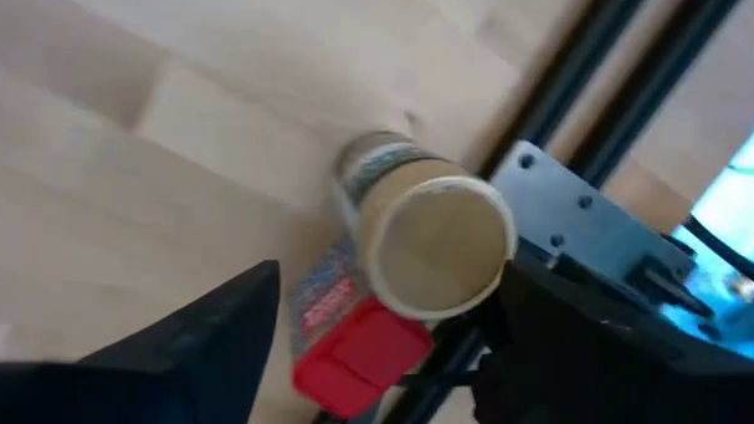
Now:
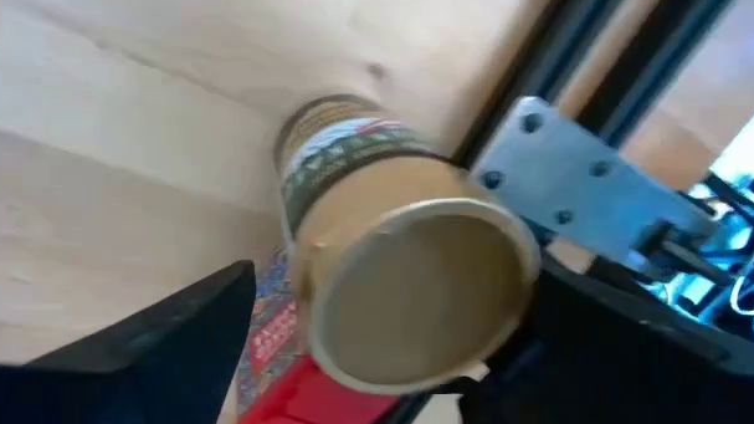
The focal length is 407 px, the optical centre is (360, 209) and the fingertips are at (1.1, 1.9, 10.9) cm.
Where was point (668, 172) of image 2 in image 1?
[650, 216]
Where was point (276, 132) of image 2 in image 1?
[336, 156]
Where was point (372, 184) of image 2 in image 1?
[414, 171]
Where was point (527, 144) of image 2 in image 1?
[524, 177]
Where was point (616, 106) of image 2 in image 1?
[597, 155]
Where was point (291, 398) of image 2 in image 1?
[339, 343]
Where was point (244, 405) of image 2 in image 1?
[298, 355]
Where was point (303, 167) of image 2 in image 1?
[364, 169]
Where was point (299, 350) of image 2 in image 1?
[346, 310]
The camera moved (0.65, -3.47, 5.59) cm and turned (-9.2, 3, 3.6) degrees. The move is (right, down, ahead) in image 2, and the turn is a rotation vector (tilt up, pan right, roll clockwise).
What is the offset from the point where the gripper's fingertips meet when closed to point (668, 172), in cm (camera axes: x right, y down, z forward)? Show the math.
Same point in image 1: (650, 216)
Lens distortion: small
With the camera's turn undone = (650, 216) rotated by (9.2, -3, -3.6) degrees = (620, 134)
Disparity in x = 620 - 668 = -48 px
Pixels from centre = 620 - 360 = 260 px
Depth = (focal length · move right - pixels from centre · move ahead) / disparity = (407 · 0.65 - 260 · 5.59) / (-48) = (264.55 - 1453.4) / (-48) = -1188.85 / (-48) = 24.8 cm
Right of the camera ≈ 19.1 cm
Down from the camera ≈ -2.3 cm
From the fingertips = (right, down, depth) - fingertips = (19.1, -2.3, 24.8) - (1.1, 1.9, 10.9) = (18.0, -4.2, 13.9) cm
Between the fingers? no
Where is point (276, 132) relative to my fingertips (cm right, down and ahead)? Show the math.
Same point in image 1: (336, 156)
Lens distortion: small
With the camera's turn undone = (336, 156) rotated by (9.2, -3, -3.6) degrees = (308, 90)
Disparity in y = 90 - 132 = -42 px
Pixels from centre = 90 - 209 = -119 px
Depth = (focal length · move down - pixels from centre · move ahead) / disparity = (407 · (-3.47) - (-119) · 5.59) / (-42) = (-1412.29 - (-665.21)) / (-42) = -747.08 / (-42) = 17.8 cm
Right of the camera = (x - centre x) · depth / focal length = (276 - 360) · 17.8 / 407 = -3.7 cm
Down from the camera = (y - centre y) · depth / focal length = (132 - 209) · 17.8 / 407 = -3.4 cm
From the fingertips = (right, down, depth) - fingertips = (-3.7, -3.4, 17.8) - (1.1, 1.9, 10.9) = (-4.8, -5.3, 6.9) cm
Between the fingers? no
